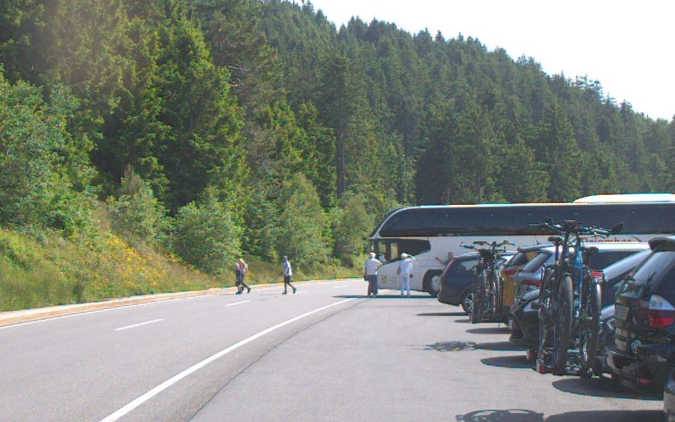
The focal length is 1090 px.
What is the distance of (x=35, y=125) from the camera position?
41678mm

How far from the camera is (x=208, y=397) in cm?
1127

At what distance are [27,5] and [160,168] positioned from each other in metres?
20.1

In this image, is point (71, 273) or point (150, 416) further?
point (71, 273)

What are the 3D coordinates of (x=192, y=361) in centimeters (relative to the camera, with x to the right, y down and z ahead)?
(-203, 201, 1524)

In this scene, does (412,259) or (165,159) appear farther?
(165,159)

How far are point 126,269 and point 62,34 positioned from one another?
35.9 ft

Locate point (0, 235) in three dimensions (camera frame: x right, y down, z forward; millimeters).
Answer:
(-11703, 788, 37337)

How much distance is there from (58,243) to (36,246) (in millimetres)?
2239

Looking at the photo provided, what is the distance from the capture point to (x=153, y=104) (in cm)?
6749

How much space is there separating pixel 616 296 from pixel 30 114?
35553 millimetres

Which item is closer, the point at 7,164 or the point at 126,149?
the point at 7,164

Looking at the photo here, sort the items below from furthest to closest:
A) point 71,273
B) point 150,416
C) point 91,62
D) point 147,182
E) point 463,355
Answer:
point 147,182, point 91,62, point 71,273, point 463,355, point 150,416

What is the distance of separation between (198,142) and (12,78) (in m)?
24.8

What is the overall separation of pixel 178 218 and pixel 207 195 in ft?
8.84

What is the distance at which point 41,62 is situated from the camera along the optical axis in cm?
4905

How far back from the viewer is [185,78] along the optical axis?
71564 millimetres

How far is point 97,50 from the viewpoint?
6032 centimetres

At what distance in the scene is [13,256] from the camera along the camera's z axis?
122 feet

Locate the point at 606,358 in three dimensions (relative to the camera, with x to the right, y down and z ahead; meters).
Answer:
(2.20, 1.15, 9.09)

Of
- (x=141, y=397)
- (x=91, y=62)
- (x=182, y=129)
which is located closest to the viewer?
(x=141, y=397)

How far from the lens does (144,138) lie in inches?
2604

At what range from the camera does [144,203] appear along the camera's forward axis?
54936 mm
